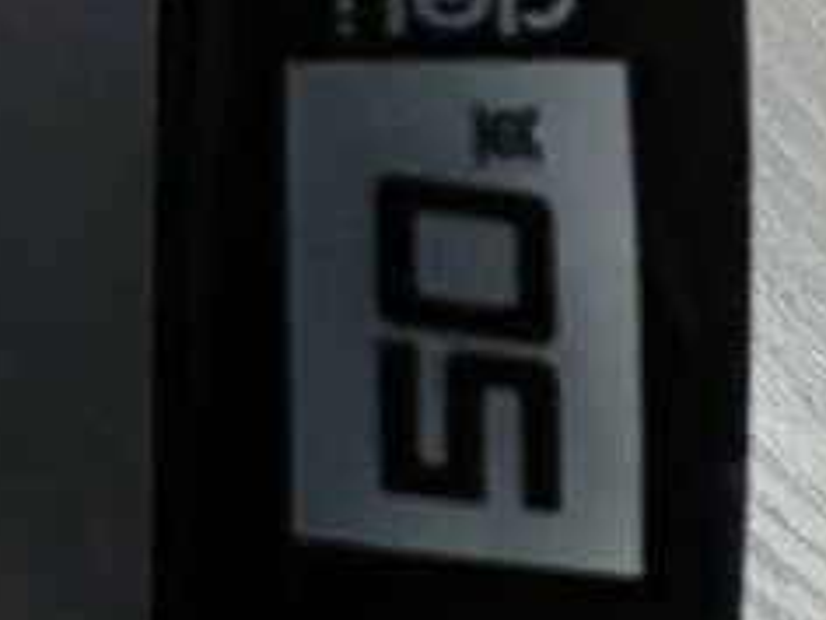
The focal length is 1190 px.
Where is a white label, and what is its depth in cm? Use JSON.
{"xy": [463, 218], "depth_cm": 5.8}
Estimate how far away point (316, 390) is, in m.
0.058
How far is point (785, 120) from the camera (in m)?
0.100
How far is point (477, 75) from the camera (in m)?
0.058
